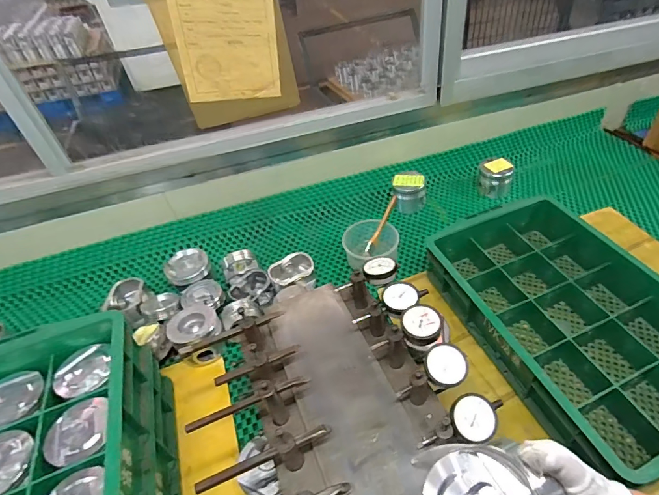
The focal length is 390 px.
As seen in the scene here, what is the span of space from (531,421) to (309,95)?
74.76 inches

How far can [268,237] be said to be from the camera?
100.7cm

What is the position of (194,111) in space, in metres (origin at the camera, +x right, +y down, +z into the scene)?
(-0.272, -0.277, 0.829)

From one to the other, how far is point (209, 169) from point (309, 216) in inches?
11.12

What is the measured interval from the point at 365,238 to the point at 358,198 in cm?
14.7

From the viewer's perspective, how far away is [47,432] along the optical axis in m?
0.54

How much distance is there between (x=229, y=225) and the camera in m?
1.00

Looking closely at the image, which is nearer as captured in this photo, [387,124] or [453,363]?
[453,363]

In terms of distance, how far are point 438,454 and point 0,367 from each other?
61.9 cm

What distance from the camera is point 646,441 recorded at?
1.684 feet

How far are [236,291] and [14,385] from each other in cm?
36.1

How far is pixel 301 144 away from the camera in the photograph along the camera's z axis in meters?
1.04

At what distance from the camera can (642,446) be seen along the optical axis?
0.52 m

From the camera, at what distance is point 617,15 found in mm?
1296

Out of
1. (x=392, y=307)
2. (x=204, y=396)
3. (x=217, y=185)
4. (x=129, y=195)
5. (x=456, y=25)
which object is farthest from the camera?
(x=129, y=195)

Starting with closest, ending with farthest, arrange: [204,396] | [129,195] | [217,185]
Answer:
[204,396], [217,185], [129,195]

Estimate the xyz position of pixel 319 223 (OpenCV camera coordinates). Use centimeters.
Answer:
(-2.4, -6.3, 101.9)

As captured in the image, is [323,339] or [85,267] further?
[85,267]

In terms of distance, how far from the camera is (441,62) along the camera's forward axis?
2.932 feet

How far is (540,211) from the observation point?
2.732 feet

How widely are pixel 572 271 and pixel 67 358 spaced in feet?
2.99

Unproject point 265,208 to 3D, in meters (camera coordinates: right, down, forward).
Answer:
(-0.160, -0.098, 1.014)
